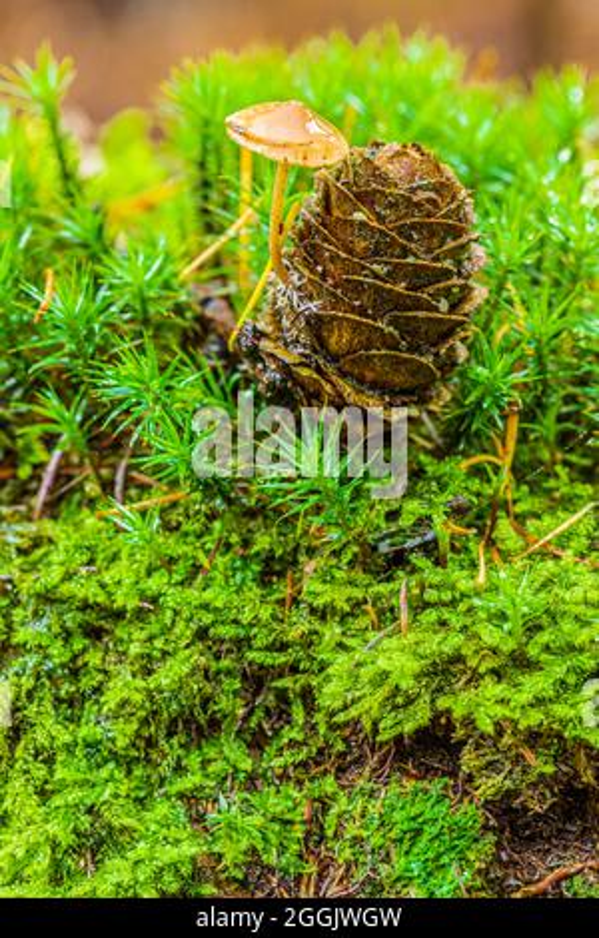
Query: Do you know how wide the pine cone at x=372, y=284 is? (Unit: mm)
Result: 23 mm
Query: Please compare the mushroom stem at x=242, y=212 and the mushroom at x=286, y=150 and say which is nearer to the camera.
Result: The mushroom
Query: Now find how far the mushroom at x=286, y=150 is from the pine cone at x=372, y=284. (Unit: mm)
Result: 18 mm
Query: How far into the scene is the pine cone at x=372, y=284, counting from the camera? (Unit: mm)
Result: 158 mm
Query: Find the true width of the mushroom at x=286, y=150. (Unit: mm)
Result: 13 mm
